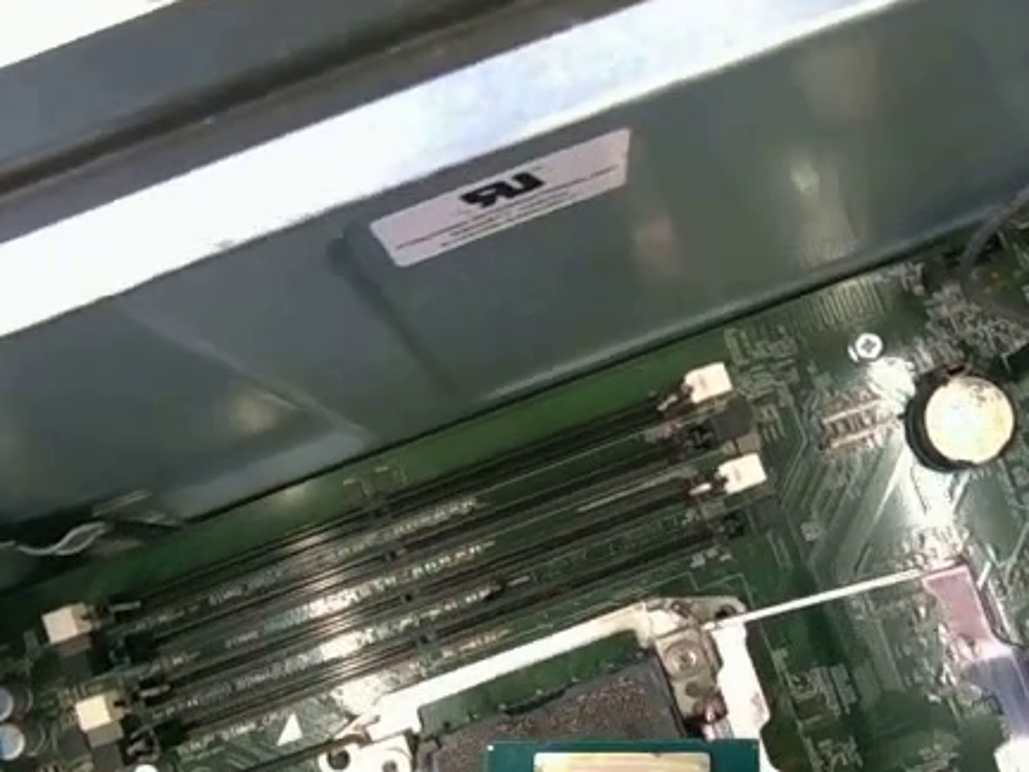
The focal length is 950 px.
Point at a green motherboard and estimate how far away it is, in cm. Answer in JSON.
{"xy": [749, 468], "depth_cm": 19.8}
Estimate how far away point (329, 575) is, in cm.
21.6
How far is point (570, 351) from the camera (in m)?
0.201
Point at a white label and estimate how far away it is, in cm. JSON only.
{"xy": [589, 170], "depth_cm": 10.8}
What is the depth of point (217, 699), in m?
0.216
